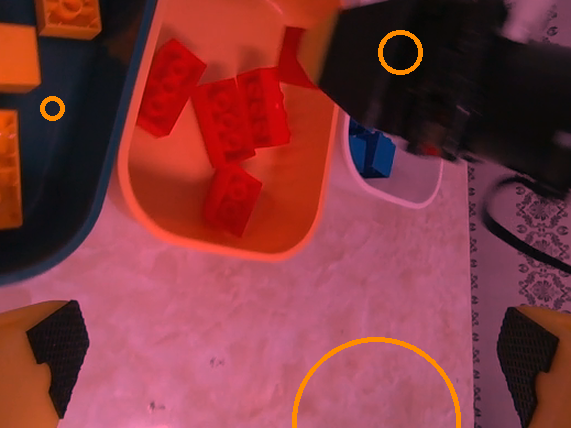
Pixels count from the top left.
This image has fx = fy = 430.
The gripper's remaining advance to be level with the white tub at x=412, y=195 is 325 millimetres.
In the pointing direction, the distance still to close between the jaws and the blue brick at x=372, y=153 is 335 millimetres.
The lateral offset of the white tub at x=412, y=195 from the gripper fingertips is 125 millimetres to the right.
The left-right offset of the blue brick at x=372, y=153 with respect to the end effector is 82 millimetres to the right.
